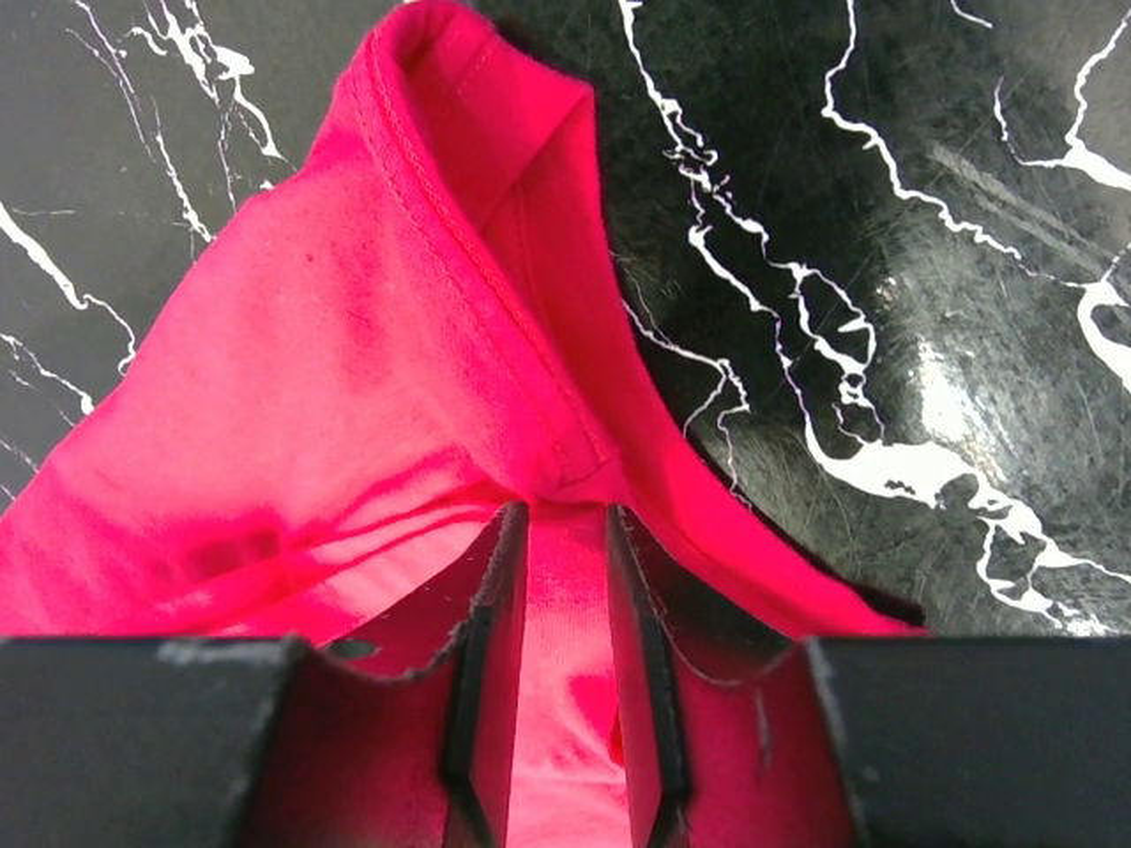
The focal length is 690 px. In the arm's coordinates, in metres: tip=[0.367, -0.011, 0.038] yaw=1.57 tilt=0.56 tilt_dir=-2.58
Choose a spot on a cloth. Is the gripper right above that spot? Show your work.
Cloth: pixel (394, 354)
Going straight down, the gripper lands at: (574, 507)
Gap right in the picture: about -0.044 m
Gap up in the picture: about 0.031 m
Picture right, in the arm's axes = (cos(yaw), sin(yaw)) = (cos(1.57), sin(1.57)) = (0.001, 1.000)
Picture up, in the arm's axes = (-sin(yaw), cos(yaw)) = (-1.000, 0.001)
Move = gap right * picture right + gap up * picture up = -0.044 * (0.001, 1.000) + 0.031 * (-1.000, 0.001) = (-0.031, -0.044) m
Target = tip + move = (0.367, -0.011) + (-0.031, -0.044) = (0.336, -0.055) m
Distance to move = sqrt((-0.031)^2 + (-0.044)^2) = 0.054 m
Lined up (within 0.02 m)? 0.054 >= 0.02, so no
